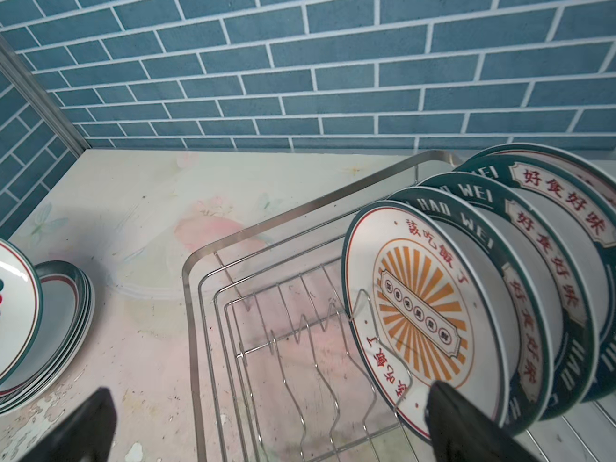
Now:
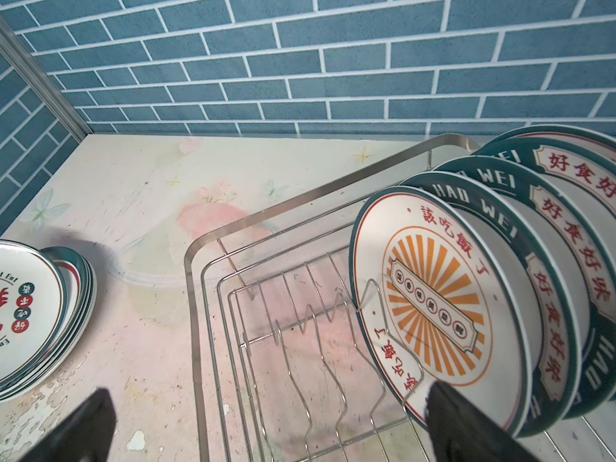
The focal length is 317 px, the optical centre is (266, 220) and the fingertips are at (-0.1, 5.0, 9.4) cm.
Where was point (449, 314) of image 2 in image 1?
[435, 321]
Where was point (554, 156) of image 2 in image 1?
[528, 172]
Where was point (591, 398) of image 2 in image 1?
[567, 399]
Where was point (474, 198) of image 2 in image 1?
[455, 212]
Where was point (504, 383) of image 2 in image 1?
[486, 386]
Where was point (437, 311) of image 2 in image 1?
[423, 319]
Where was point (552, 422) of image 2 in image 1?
[530, 423]
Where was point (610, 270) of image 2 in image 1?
[577, 278]
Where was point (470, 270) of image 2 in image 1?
[452, 280]
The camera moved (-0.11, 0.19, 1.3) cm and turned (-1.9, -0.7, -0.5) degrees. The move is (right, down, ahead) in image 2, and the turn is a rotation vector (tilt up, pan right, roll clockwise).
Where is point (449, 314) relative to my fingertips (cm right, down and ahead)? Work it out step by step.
Same point in image 1: (435, 321)
Lens distortion: small
With the camera's turn undone = (435, 321) rotated by (1.9, 0.7, 0.5) degrees = (437, 312)
Parallax in x = 437 - 449 = -12 px
Pixels from centre = 437 - 266 = 171 px
Depth = (focal length * move right - pixels from centre * move ahead) / parallax = (317 * (-0.11) - 171 * 1.3) / (-12) = (-34.87 - 222.3) / (-12) = -257.17 / (-12) = 21.4 cm
Right of the camera: about 12.4 cm
Down from the camera: about 5.9 cm
From the fingertips = (right, down, depth) - fingertips = (12.4, 5.9, 21.4) - (-0.1, 5.0, 9.4) = (12.5, 0.9, 12.0) cm
Between the fingers? no
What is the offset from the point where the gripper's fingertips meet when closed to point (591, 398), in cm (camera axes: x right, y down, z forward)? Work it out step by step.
Same point in image 1: (567, 399)
Lens distortion: small
With the camera's turn undone = (567, 399) rotated by (1.9, 0.7, 0.5) degrees = (567, 390)
Parallax in x = 567 - 591 = -24 px
Pixels from centre = 567 - 266 = 301 px
Depth = (focal length * move right - pixels from centre * move ahead) / parallax = (317 * (-0.11) - 301 * 1.3) / (-24) = (-34.87 - 391.3) / (-24) = -426.17 / (-24) = 17.8 cm
Right of the camera: about 18.4 cm
Down from the camera: about 9.4 cm
From the fingertips = (right, down, depth) - fingertips = (18.4, 9.4, 17.8) - (-0.1, 5.0, 9.4) = (18.5, 4.4, 8.4) cm
Between the fingers? no
